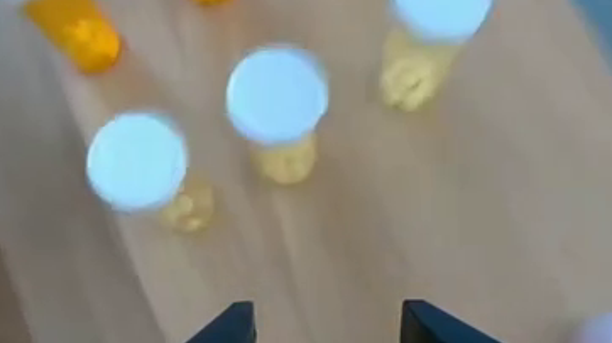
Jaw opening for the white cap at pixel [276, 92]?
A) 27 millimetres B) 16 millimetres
A) 27 millimetres
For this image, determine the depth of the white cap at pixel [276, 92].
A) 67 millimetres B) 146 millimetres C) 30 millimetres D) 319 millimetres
B) 146 millimetres
